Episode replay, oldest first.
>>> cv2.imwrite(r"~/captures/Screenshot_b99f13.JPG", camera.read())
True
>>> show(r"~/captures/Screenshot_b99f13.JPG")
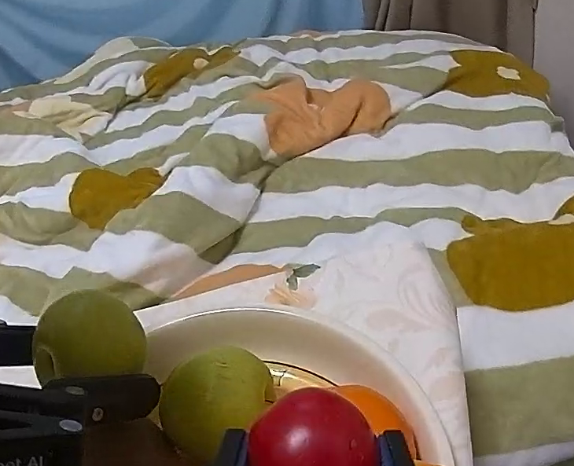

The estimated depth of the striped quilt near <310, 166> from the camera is 72.1cm.
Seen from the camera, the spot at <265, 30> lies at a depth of 136.1cm.
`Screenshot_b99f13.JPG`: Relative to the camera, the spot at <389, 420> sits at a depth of 17.5cm.
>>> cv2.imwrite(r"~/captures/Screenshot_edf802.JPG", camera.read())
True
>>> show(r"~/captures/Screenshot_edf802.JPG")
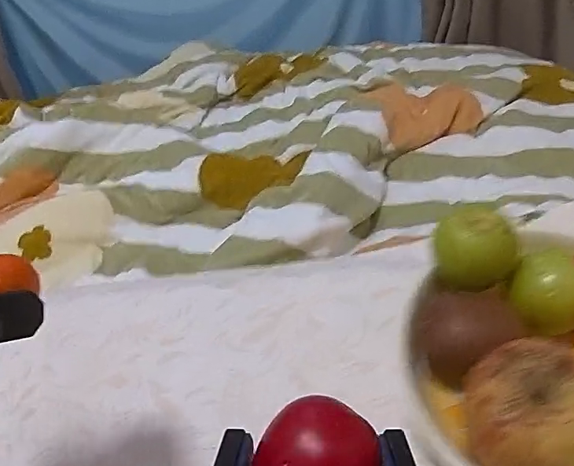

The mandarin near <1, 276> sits 16.9cm from the camera.
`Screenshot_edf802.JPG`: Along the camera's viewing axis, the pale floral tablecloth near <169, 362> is 31.0cm out.
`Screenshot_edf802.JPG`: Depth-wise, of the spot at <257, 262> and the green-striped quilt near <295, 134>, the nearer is the spot at <257, 262>.
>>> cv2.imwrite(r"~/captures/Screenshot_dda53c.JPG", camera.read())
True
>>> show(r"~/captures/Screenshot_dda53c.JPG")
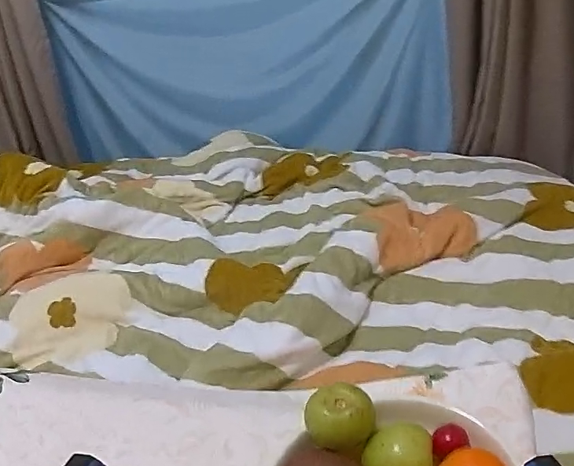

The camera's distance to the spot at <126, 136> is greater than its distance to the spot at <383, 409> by 132.4cm.
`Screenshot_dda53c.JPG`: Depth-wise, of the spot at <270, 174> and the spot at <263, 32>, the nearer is the spot at <270, 174>.
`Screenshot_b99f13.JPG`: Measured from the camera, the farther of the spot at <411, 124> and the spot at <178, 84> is the spot at <178, 84>.
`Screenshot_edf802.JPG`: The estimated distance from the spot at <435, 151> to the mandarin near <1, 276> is 74.3cm.
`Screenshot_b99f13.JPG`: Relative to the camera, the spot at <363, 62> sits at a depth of 93.7cm.
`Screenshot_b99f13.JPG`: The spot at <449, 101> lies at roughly 78.2cm from the camera.
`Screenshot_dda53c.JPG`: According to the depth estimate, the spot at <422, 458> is 30.2cm from the camera.
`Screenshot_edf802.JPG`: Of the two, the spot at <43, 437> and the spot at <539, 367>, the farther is the spot at <43, 437>.
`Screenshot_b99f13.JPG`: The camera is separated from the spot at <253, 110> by 75.8cm.
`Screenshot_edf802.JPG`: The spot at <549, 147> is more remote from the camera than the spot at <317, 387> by 45.7cm.
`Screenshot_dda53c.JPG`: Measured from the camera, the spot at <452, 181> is 112.3cm away.
